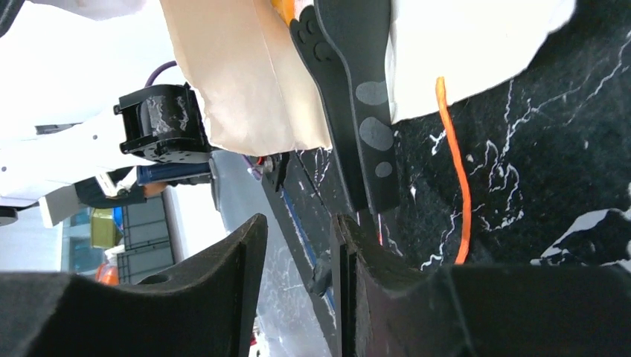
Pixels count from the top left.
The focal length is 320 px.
8 centimeters — is the surface at 454,225 closer than that to the camera?
Answer:
no
20 centimeters — is the surface at 571,132 closer than that to the camera?
Answer:
yes
6.3 centimeters — is the surface at 519,161 closer than that to the camera?
Answer:
no
6 centimeters — is the surface at 474,157 closer than that to the camera?
Answer:
no
